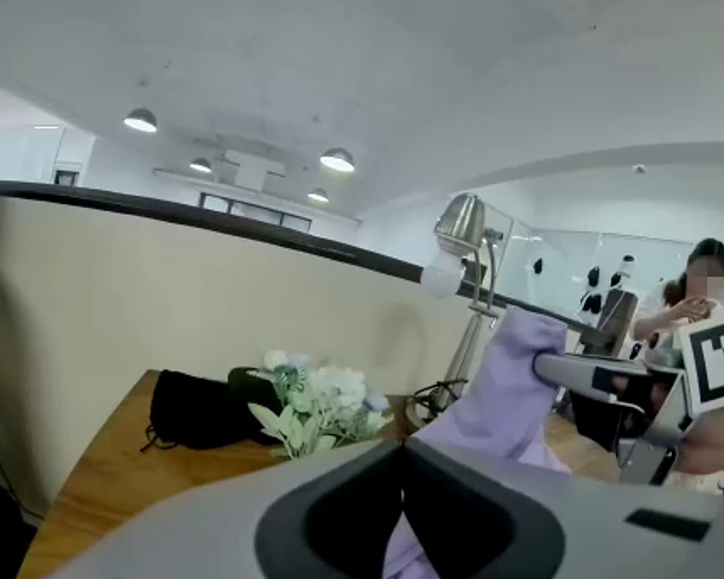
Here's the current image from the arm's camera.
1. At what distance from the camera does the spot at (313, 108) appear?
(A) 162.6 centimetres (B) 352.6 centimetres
(B) 352.6 centimetres
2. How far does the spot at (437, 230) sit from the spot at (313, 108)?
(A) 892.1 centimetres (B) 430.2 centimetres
(B) 430.2 centimetres
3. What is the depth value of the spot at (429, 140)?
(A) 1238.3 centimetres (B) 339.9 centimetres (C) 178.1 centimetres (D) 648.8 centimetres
(B) 339.9 centimetres
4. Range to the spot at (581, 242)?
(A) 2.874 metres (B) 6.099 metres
(A) 2.874 metres
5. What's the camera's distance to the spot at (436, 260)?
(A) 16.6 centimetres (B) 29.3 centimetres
(B) 29.3 centimetres
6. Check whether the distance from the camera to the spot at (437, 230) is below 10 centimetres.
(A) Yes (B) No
(B) No
